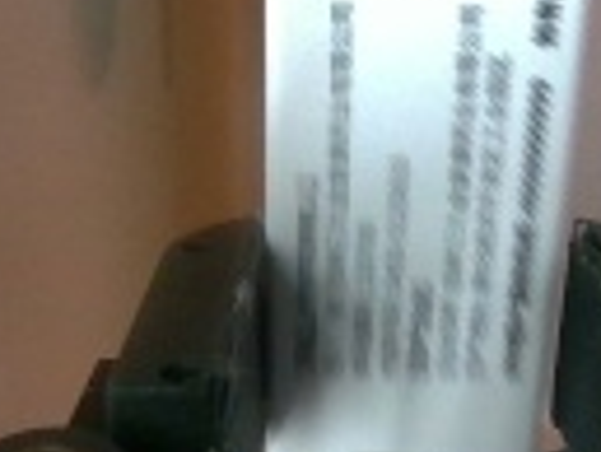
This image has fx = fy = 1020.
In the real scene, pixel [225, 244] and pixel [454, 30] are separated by three centimetres, point to point.
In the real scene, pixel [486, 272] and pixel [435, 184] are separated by one centimetre, point to point.
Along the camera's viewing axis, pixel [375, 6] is nine centimetres out.
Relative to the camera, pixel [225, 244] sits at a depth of ten centimetres.
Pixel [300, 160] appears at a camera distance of nine centimetres.
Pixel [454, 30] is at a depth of nine centimetres.
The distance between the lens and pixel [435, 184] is nine centimetres.
